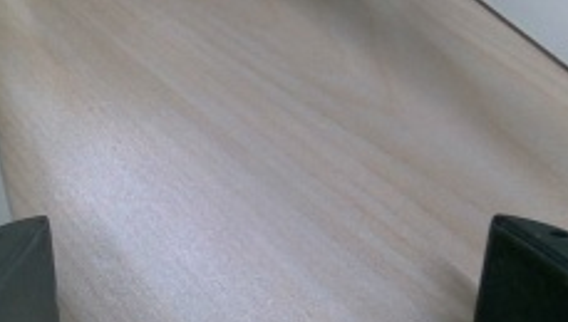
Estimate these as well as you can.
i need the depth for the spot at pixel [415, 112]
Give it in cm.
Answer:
13.3
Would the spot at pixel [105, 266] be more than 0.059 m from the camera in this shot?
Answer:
yes
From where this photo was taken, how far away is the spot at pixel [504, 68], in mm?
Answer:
143
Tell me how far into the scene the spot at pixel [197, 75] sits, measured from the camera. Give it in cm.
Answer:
13.4
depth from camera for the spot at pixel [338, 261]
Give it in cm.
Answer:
10.9
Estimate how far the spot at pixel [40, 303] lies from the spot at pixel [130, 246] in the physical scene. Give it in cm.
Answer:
2.8
